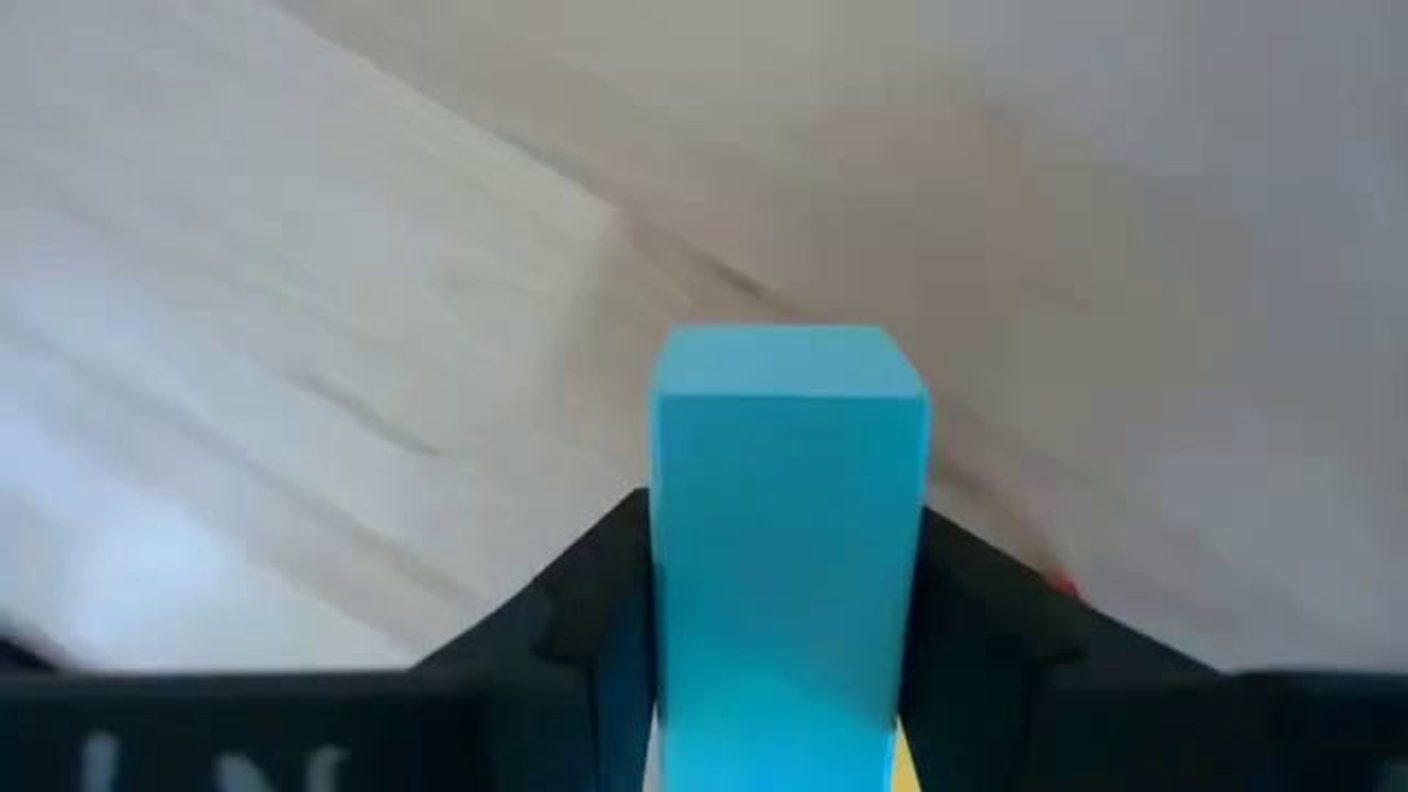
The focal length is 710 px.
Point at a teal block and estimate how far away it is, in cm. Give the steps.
Location: (788, 405)
Endpoints: (654, 558), (914, 558)
Size in pixels = 914 - 654 = 260 px
Physical size ~ 2.9 cm
Depth = focal length * physical size / size in pixels = 710 * 2.9 / 260 = 7.9 cm
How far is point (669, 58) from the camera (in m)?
0.13
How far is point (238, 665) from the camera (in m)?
0.20
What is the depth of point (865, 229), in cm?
13.4
